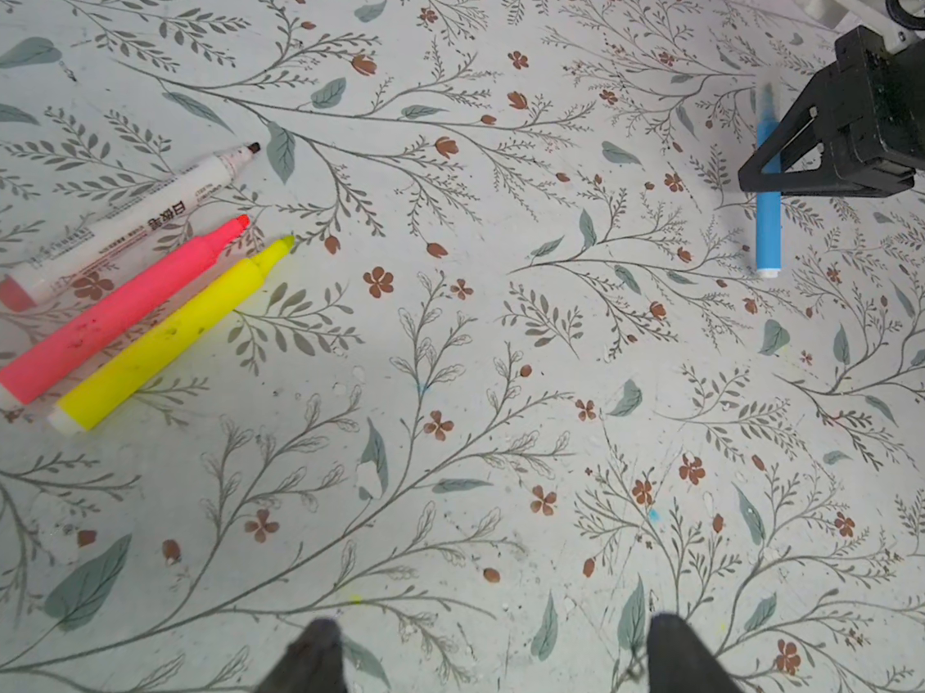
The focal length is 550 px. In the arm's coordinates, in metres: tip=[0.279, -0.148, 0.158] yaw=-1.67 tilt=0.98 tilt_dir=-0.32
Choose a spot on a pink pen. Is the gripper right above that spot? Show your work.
Pink pen: at (48, 362)
Where the gripper would land: (377, 643)
Error right in the image ≈ -0.139 m
Error up in the image ≈ 0.094 m
Image right, in the arm's axes = (cos(yaw), sin(yaw)) = (cos(-1.67), sin(-1.67)) = (-0.099, -0.995)
Image up, in the arm's axes = (-sin(yaw), cos(yaw)) = (0.995, -0.099)
Move = error right × image right + error up × image up = -0.139 × (-0.099, -0.995) + 0.094 × (0.995, -0.099) = (0.107, 0.129) m
Goal = tip + move = (0.279, -0.148) + (0.107, 0.129) = (0.386, -0.019) m
Length of the move = √(0.107² + 0.129²) = 0.168 m
Lined up (within 0.02 m)? 0.168 ≥ 0.02, so no
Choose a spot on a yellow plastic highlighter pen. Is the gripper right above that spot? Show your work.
Yellow plastic highlighter pen: at (157, 348)
Where the gripper would land: (377, 643)
Error right in the image ≈ -0.104 m
Error up in the image ≈ 0.104 m
Image right, in the arm's axes = (cos(yaw), sin(yaw)) = (cos(-1.67), sin(-1.67)) = (-0.099, -0.995)
Image up, in the arm's axes = (-sin(yaw), cos(yaw)) = (0.995, -0.099)
Move = error right × image right + error up × image up = -0.104 × (-0.099, -0.995) + 0.104 × (0.995, -0.099) = (0.114, 0.093) m
Goal = tip + move = (0.279, -0.148) + (0.114, 0.093) = (0.393, -0.055) m
Length of the move = √(0.114² + 0.093²) = 0.147 m
Lined up (within 0.02 m)? 0.147 ≥ 0.02, so no
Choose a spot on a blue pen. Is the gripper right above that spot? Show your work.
Blue pen: at (769, 202)
Where the gripper would land: (377, 643)
Error right in the image ≈ 0.234 m
Error up in the image ≈ 0.246 m
Image right, in the arm's axes = (cos(yaw), sin(yaw)) = (cos(-1.67), sin(-1.67)) = (-0.099, -0.995)
Image up, in the arm's axes = (-sin(yaw), cos(yaw)) = (0.995, -0.099)
Move = error right × image right + error up × image up = 0.234 × (-0.099, -0.995) + 0.246 × (0.995, -0.099) = (0.222, -0.257) m
Goal = tip + move = (0.279, -0.148) + (0.222, -0.257) = (0.501, -0.405) m
Length of the move = √(0.222² + (-0.257)²) = 0.340 m
Lined up (within 0.02 m)? 0.340 ≥ 0.02, so no
